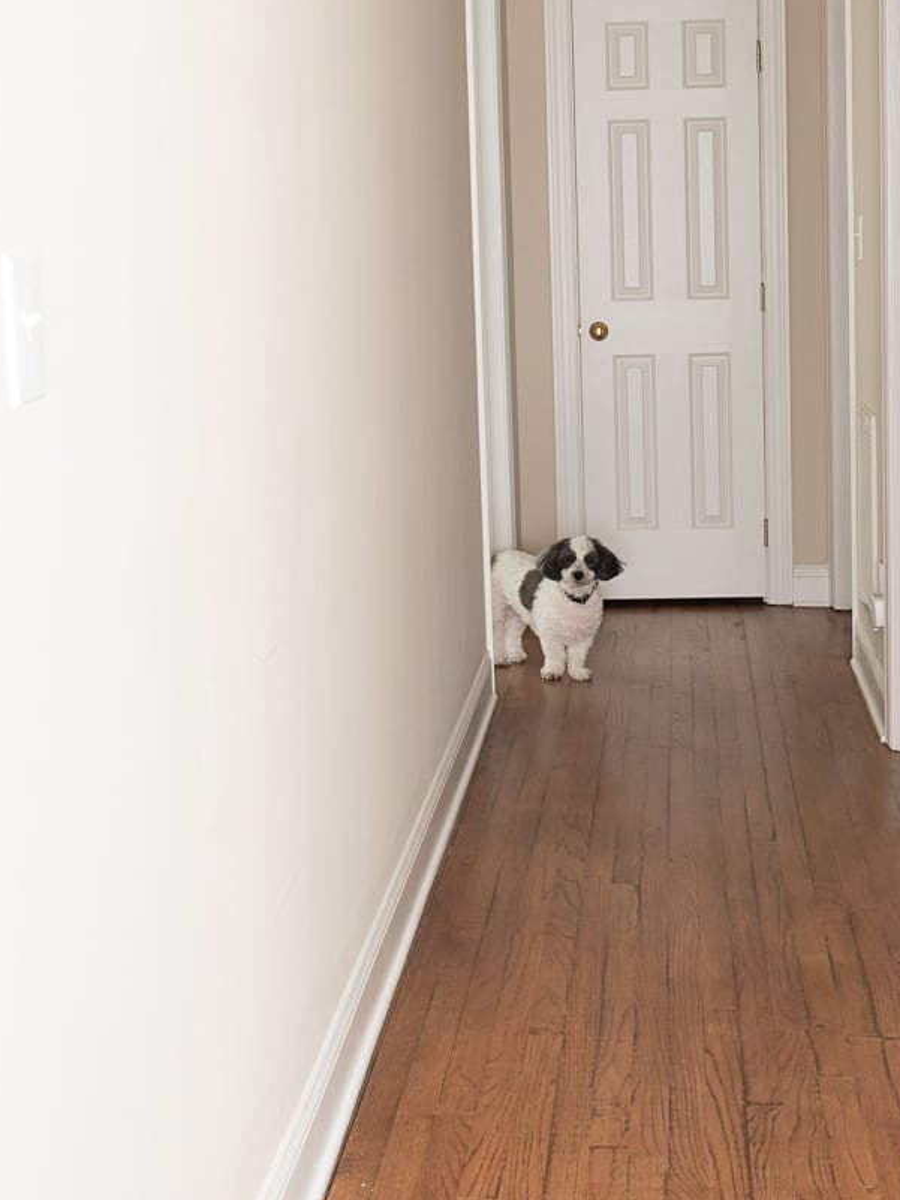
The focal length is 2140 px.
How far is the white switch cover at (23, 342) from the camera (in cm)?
172.3
